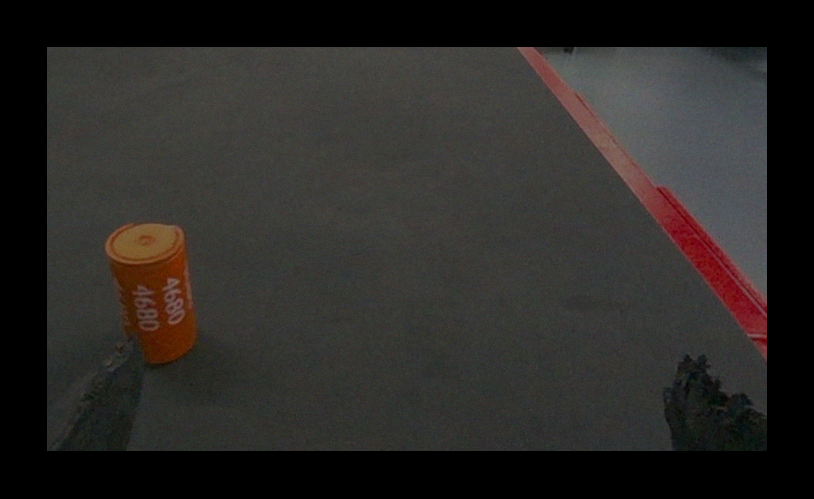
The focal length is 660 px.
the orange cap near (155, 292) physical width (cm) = 4.1
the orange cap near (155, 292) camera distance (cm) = 37.6
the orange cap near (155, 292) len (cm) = 8.8
